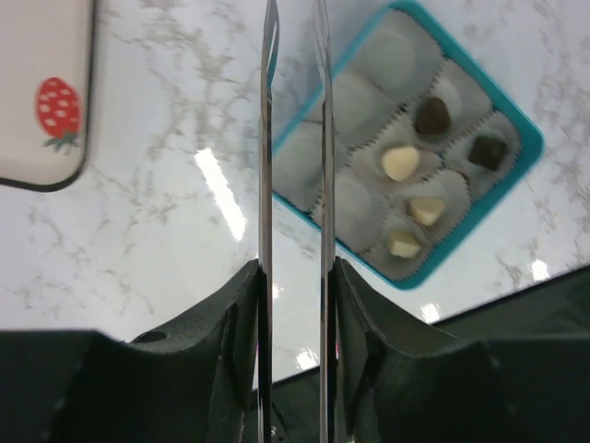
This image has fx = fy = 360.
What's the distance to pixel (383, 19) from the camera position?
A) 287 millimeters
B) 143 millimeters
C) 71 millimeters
A)
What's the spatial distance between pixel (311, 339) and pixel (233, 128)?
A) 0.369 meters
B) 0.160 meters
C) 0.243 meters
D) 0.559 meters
C)
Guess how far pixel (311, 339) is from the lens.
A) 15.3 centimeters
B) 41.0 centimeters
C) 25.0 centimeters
B)
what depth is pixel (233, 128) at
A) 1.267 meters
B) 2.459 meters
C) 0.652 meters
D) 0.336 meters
D)
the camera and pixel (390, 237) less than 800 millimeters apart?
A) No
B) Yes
B)
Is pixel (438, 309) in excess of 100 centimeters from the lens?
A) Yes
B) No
B)
